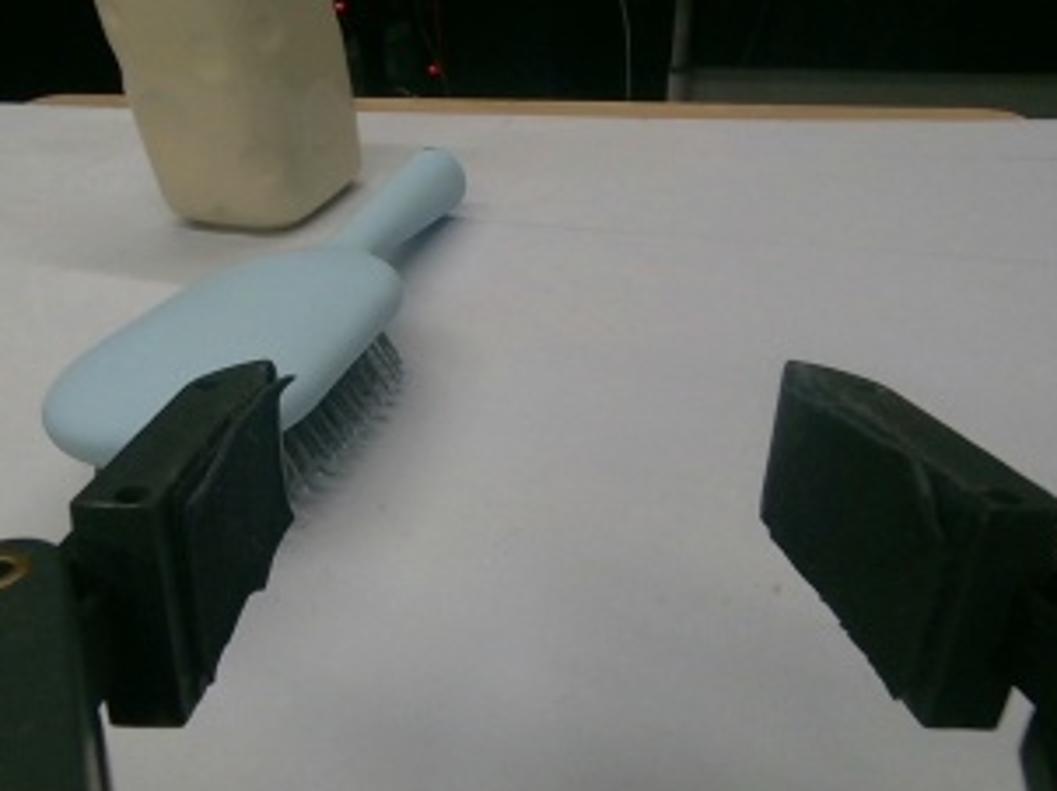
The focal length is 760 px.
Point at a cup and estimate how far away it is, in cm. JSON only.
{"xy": [232, 89], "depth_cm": 30.4}
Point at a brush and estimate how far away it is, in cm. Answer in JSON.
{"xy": [250, 334], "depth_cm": 19.7}
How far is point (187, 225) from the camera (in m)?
0.367
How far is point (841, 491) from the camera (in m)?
0.087
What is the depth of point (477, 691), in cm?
15.2
